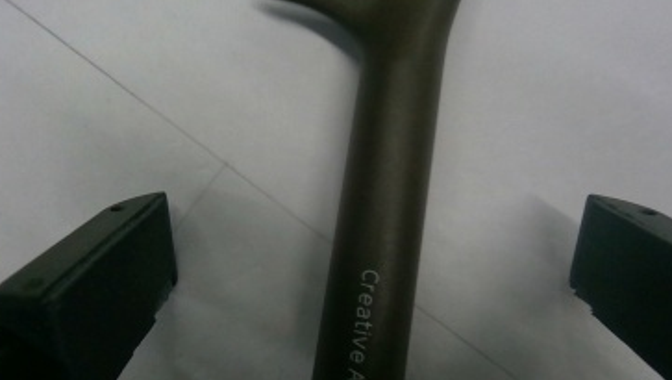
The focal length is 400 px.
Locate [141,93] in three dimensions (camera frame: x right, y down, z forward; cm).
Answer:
(-4.8, -2.4, 9.9)

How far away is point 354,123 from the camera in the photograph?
89 millimetres

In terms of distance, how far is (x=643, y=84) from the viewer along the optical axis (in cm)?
10.3

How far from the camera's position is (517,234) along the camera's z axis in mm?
99

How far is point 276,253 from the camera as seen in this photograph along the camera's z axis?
0.318 ft

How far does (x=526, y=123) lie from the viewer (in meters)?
0.101

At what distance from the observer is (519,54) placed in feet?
0.337

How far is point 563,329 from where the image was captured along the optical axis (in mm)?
98

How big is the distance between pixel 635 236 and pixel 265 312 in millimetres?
76

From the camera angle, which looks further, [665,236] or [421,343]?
[421,343]

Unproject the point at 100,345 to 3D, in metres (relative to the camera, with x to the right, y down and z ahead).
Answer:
(-0.036, 0.024, 0.061)

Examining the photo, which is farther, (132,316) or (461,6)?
(461,6)

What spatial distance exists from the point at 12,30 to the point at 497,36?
4.83 inches

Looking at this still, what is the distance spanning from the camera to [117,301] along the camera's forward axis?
0.065 m

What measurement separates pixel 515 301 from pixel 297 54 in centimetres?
8.1

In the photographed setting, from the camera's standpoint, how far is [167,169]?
0.098m

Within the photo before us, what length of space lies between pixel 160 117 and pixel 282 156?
0.032 metres

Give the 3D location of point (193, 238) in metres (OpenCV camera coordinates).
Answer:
(-0.034, 0.012, 0.097)

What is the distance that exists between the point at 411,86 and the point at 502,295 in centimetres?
5.5

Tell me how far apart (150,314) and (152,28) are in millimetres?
70

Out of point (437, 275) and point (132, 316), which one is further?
point (437, 275)
